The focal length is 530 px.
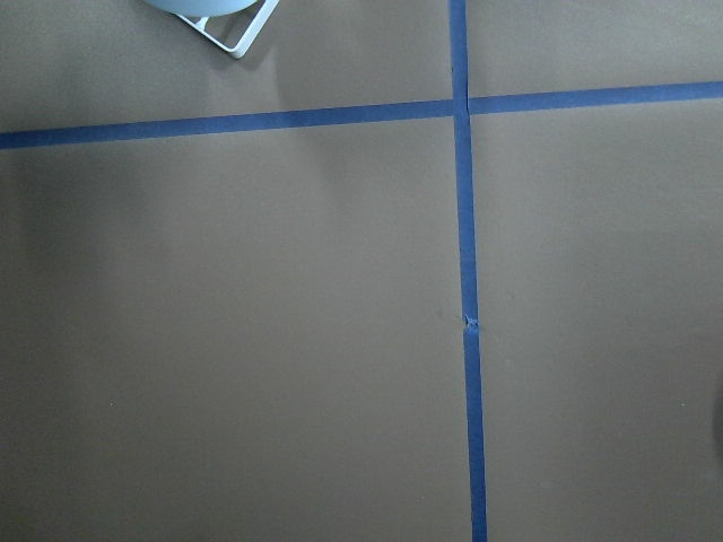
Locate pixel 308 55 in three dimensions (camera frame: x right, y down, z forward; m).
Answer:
(-0.032, -0.131, 0.316)

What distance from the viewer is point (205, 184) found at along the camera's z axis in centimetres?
32.7

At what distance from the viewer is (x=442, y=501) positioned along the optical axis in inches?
13.66

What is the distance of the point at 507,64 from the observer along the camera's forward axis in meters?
0.314

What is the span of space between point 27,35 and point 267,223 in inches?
7.26

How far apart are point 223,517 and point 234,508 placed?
1.0 cm

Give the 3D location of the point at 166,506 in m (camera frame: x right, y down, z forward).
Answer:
(-0.131, 0.156, 0.352)

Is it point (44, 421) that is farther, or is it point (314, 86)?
point (44, 421)

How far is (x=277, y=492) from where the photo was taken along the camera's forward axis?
34.9cm

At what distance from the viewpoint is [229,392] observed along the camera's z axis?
13.45 inches

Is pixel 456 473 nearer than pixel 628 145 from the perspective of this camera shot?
No

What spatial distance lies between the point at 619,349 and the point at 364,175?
0.195 metres

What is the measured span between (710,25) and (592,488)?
295 millimetres

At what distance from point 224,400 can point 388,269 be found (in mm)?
137

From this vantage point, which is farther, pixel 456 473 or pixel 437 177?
pixel 456 473

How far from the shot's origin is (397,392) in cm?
33.9

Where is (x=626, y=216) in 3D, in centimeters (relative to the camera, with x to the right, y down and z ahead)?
(16.3, -3.6, 32.3)

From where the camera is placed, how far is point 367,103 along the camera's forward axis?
319mm

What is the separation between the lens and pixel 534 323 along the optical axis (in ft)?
1.090

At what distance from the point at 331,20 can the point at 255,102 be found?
0.066m

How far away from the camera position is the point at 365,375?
0.338 m
